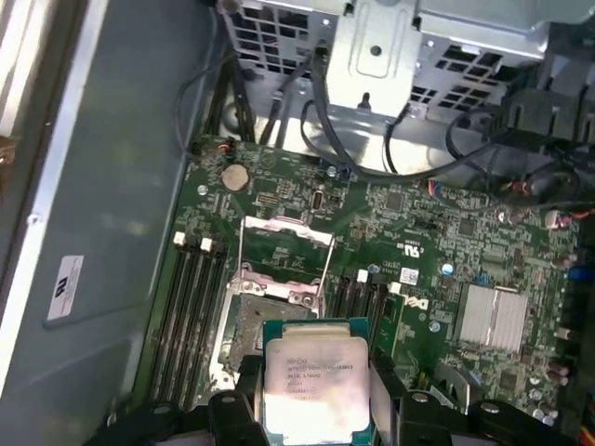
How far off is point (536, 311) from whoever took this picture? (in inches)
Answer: approximately 10.8 in
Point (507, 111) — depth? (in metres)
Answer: approximately 0.215 m
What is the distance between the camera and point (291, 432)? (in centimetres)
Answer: approximately 15.0 cm
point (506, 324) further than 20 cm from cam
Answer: yep
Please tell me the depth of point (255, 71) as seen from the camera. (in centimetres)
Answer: approximately 30.2 cm
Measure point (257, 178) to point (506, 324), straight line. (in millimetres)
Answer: approximately 213 mm
